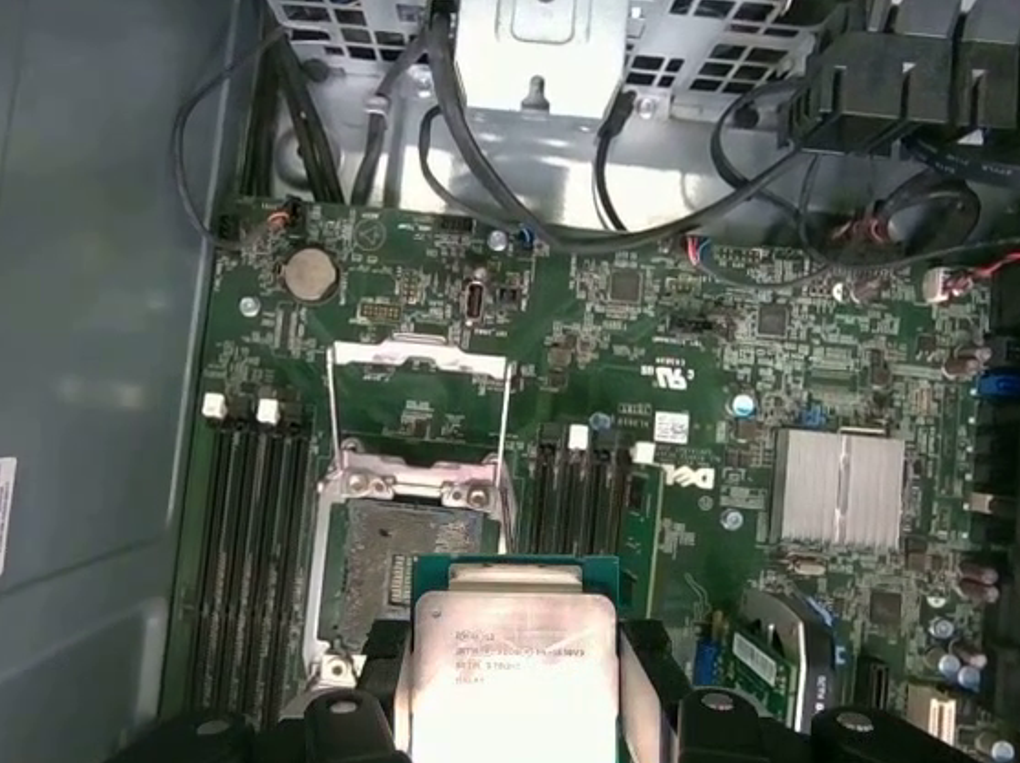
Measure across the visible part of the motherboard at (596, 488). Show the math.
True size: about 30.7 cm
Edge pixels: (190, 454), (993, 522)
Apparent size = sqrt((993 - 190)^2 + (522 - 454)^2) = 806 px
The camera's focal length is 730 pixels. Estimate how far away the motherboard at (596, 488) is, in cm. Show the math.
Distance = focal length * true size / apparent size = 730 * 30.7 / 806 = 27.8 cm
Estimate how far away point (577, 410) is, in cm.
28.1
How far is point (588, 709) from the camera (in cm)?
15.0
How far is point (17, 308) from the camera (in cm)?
17.2
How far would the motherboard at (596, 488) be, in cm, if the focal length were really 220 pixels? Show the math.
Distance = focal length * true size / apparent size = 220 * 30.7 / 806 = 8.4 cm
